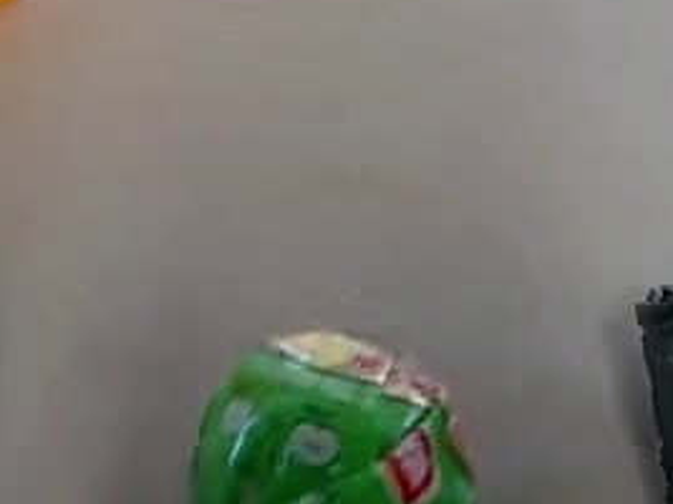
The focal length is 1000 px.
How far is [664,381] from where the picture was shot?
0.309 feet

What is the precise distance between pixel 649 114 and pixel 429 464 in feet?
0.212

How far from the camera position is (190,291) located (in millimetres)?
113

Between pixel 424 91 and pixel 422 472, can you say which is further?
pixel 424 91

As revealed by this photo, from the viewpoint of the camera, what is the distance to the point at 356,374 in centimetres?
9.1

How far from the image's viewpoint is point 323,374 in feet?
0.296

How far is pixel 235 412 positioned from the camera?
3.49 inches

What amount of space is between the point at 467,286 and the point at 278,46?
4.7 cm

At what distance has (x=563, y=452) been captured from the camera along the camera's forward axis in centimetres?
10.2

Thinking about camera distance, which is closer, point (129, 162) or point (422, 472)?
point (422, 472)

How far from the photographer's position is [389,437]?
86 mm

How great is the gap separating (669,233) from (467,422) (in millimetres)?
35

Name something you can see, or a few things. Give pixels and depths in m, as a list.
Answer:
- green-wrapped lollipop (331, 475): 0.084 m

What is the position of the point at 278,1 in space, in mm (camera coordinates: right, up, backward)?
(-9, 37, -146)

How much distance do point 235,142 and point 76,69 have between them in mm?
29

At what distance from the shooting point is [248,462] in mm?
85

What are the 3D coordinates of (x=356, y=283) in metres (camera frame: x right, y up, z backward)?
(0.002, -0.004, -0.114)
